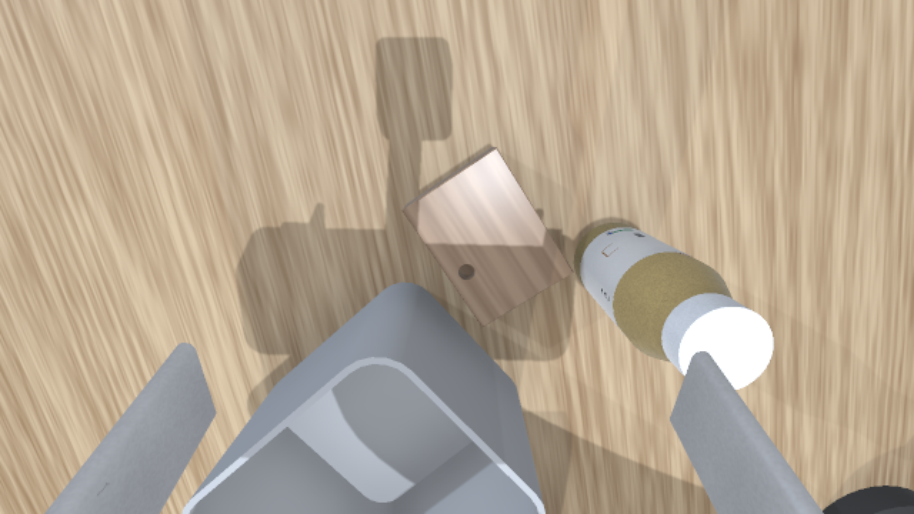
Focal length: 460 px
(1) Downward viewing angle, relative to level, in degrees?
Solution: 76 deg
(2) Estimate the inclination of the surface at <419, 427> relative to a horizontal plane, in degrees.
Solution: 0 deg
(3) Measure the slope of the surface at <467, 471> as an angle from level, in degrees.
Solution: 90 deg
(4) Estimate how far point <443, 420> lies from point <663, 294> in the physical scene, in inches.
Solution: 7 inches
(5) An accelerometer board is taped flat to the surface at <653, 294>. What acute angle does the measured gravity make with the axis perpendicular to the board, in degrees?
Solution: 70 deg
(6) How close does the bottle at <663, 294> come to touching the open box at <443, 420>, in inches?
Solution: 3 inches
